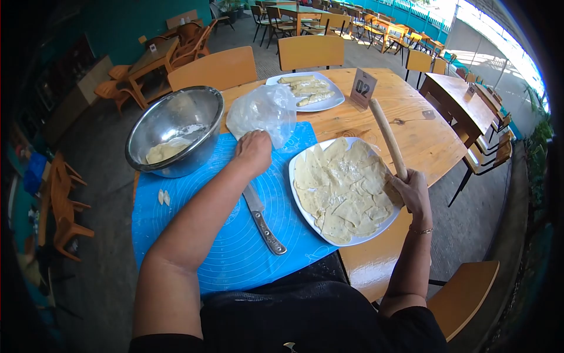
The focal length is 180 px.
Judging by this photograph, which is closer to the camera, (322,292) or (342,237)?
(322,292)

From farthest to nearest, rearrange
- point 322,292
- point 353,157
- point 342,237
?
point 353,157, point 342,237, point 322,292

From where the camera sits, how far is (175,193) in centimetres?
37.0

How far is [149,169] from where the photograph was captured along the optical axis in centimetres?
27.4

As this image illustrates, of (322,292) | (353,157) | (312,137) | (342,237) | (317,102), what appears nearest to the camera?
(322,292)

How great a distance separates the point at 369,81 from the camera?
0.429 metres

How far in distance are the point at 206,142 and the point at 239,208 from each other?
15.4 centimetres

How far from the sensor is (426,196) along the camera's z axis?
280 mm

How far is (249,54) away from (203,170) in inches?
23.76

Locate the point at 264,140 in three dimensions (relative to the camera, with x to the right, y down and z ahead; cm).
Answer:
(-3.6, -7.9, 35.3)

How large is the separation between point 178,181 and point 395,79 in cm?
97.4

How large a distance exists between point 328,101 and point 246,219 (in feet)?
1.391

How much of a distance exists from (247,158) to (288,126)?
156 mm

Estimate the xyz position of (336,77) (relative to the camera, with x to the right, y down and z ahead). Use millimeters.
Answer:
(210, -411, 612)

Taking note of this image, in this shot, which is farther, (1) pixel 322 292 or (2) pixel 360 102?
(2) pixel 360 102

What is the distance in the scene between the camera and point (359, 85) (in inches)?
18.63

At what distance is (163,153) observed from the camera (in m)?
0.364

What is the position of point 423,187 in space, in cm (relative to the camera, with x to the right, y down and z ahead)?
(28.6, 1.4, 28.6)

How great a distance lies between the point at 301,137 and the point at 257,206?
0.209 meters

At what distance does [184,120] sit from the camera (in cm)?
47.2

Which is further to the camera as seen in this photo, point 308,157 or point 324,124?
point 324,124

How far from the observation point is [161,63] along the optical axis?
1.480 metres

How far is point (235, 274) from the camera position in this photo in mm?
291
